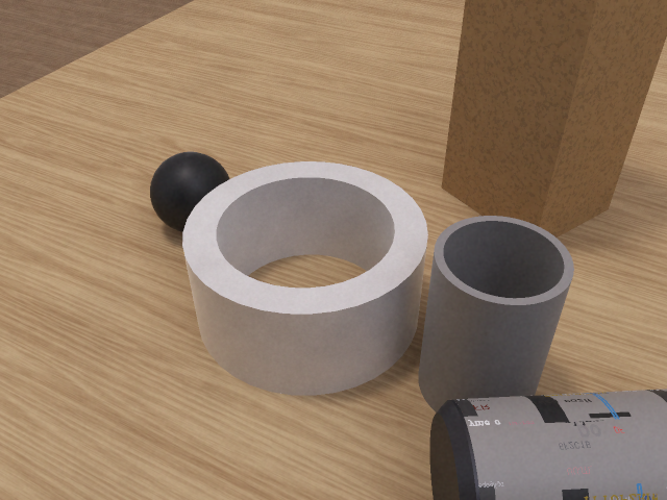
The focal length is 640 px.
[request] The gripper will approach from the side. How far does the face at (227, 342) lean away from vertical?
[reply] 0 deg
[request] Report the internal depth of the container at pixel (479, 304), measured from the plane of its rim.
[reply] 2.4 in
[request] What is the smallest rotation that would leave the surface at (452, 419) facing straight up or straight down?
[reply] 49 deg
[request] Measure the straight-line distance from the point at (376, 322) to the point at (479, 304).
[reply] 2.0 in
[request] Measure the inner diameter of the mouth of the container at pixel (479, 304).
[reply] 1.6 in
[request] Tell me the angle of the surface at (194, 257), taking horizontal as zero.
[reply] 0 deg
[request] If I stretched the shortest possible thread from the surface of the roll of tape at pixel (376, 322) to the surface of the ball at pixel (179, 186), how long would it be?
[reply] 0.6 in
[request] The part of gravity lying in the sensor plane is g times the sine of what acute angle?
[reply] 50 deg
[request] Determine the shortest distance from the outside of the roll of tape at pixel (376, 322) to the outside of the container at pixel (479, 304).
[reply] 0.3 in
